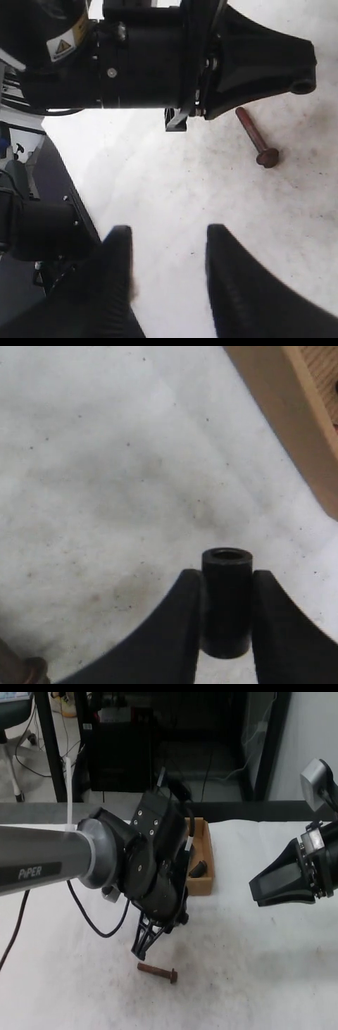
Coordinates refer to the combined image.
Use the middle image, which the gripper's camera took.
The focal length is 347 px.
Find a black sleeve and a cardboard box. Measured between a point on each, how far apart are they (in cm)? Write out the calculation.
Black sleeve: pixel (227, 603), depth ≈ 10.7 cm
Cardboard box: pixel (310, 438), depth ≈ 15.3 cm
Gap in the image plane ≈ 7.0 cm
Depth gap = 15.3 − 10.7 = 4.6 cm
Total distance = √(gap in the image plane² + depth gap²) = √(7.0² + 4.6²) = 8.4 cm
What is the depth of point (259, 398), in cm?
15.9
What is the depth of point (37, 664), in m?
0.134
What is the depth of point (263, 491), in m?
0.183
